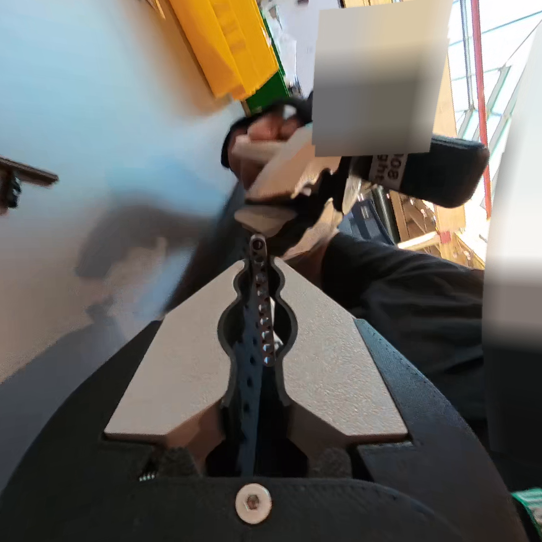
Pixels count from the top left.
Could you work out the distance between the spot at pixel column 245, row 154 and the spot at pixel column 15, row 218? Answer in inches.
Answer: 4.6 in
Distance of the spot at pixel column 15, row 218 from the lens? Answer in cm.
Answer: 12.4 cm
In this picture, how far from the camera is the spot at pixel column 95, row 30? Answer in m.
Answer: 0.234 m
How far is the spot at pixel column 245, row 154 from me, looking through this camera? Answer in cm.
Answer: 18.5 cm
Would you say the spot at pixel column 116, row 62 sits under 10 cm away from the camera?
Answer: No
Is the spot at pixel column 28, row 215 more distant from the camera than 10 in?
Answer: No
